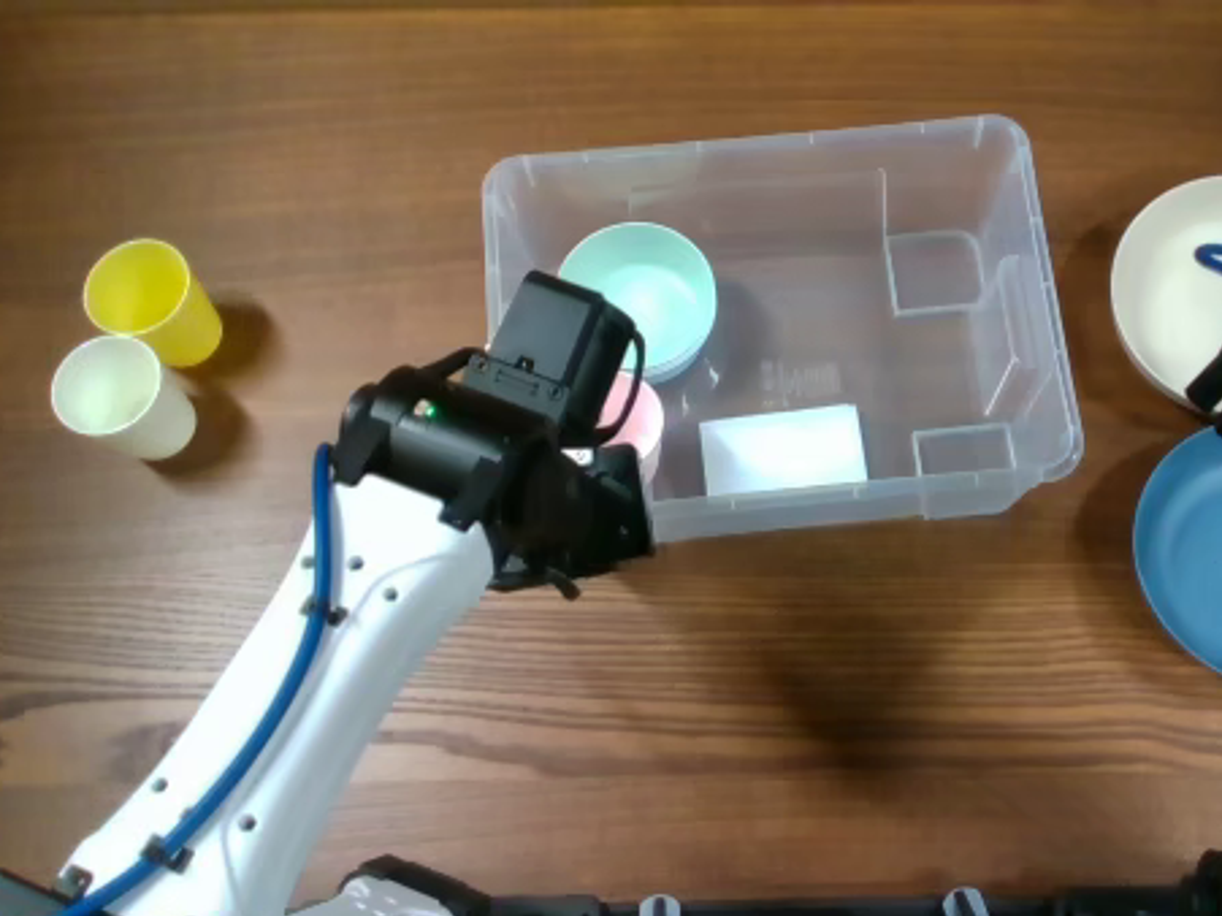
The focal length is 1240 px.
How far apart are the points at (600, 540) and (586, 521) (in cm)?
2.9
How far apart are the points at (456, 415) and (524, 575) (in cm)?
18.7
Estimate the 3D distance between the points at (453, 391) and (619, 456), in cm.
17.5
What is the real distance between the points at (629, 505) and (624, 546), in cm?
2.2
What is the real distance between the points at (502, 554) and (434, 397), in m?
0.072
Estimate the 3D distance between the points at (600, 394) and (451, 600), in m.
0.145
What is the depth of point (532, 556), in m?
0.634
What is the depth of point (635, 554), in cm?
66.9
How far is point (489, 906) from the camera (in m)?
0.724
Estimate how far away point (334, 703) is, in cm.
44.1
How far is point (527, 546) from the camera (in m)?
0.604
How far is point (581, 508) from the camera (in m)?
0.631
